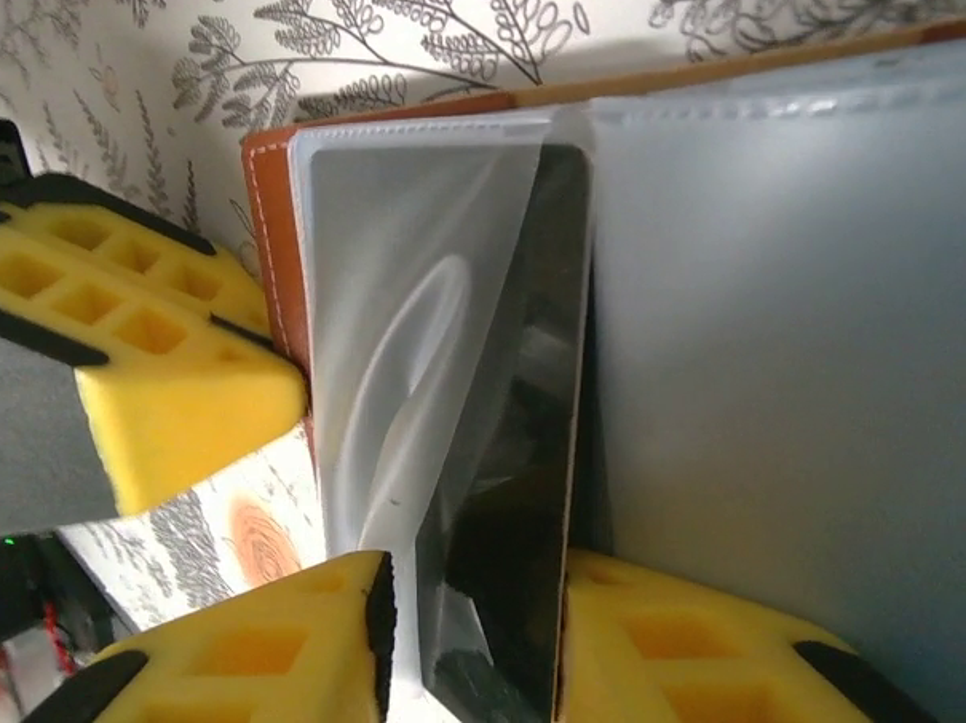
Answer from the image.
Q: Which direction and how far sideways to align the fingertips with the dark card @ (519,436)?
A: 7 mm to the right, approximately.
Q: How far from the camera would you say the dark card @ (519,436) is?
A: It's about 83 mm away.
